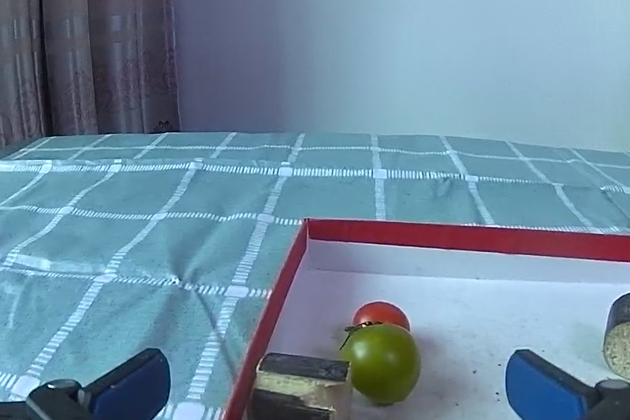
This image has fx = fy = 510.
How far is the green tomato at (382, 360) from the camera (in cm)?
22.0
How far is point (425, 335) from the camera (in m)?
0.262
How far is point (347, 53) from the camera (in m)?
1.145
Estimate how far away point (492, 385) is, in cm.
22.7
